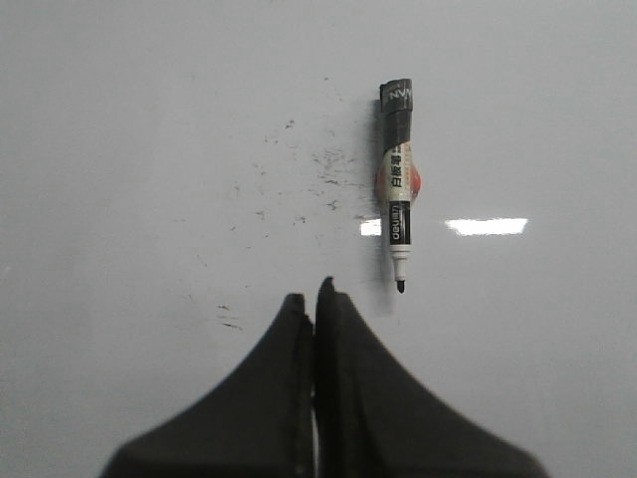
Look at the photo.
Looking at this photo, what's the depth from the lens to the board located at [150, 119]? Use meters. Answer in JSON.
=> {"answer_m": 0.343}
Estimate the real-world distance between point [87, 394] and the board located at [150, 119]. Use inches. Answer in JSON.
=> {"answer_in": 7.6}
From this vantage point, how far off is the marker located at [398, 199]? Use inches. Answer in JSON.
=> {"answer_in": 12.3}
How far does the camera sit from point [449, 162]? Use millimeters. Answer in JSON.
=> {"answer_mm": 347}
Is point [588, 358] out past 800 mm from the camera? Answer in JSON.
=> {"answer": false}
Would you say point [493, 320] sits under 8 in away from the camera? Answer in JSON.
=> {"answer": false}
